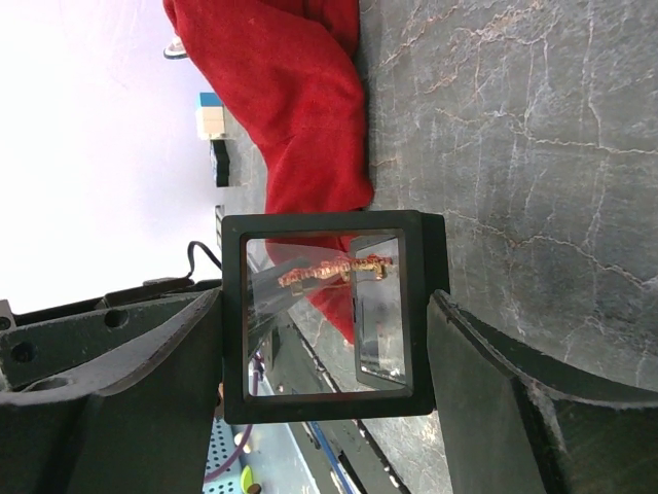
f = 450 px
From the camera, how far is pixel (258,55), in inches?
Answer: 9
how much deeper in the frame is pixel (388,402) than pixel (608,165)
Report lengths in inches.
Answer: 1
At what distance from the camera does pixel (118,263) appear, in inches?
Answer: 30
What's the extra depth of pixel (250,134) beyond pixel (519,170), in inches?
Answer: 6
